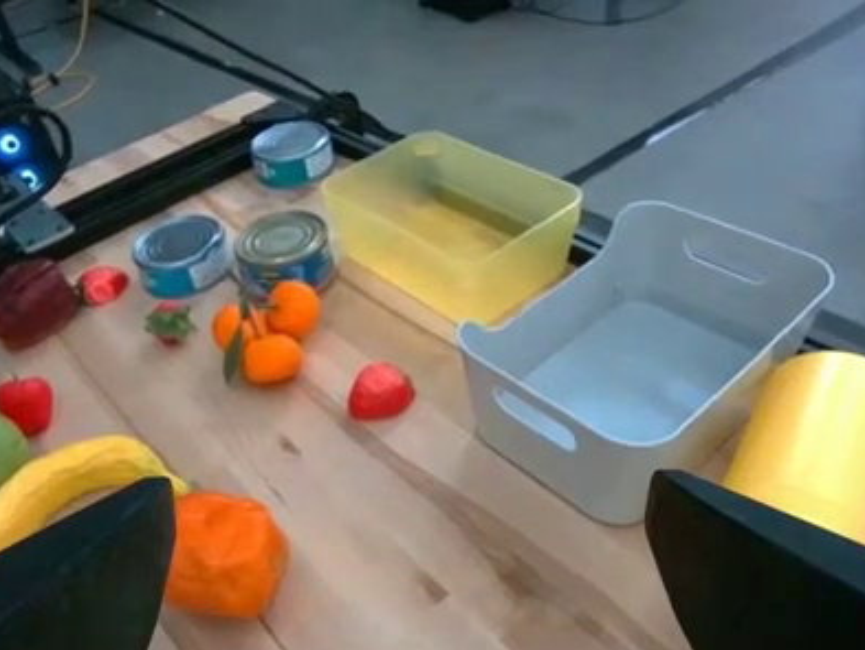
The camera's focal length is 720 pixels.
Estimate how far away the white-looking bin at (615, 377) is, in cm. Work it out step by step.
Physical size ≈ 20.9 cm
Edges: (514, 461), (743, 232)
Size in the image = √((743 - 514)² + (461 - 232)²) = 324 px
Depth = focal length · physical size / size in the image = 720 · 20.9 / 324 = 46.4 cm
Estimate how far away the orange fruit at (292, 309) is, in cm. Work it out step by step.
Physical size ≈ 4.1 cm
Edges: (284, 333), (302, 283)
Size in the image = √((302 - 284)² + (333 - 283)²) = 53 px
Depth = focal length · physical size / size in the image = 720 · 4.1 / 53 = 55.7 cm
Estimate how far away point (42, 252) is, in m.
0.682
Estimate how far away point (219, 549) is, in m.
0.359
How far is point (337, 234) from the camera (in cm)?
64.4
